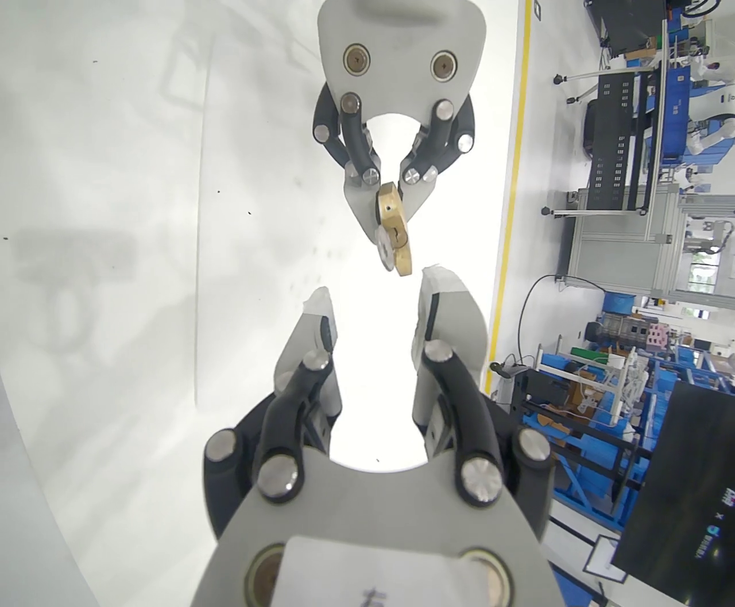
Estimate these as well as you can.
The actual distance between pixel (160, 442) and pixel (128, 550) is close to 4.3 inches.
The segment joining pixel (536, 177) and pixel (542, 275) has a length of 36.3 inches.
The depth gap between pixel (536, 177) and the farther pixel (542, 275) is 15.5 inches.
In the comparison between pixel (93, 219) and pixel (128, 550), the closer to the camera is pixel (93, 219).
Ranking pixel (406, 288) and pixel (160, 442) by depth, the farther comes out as pixel (406, 288).
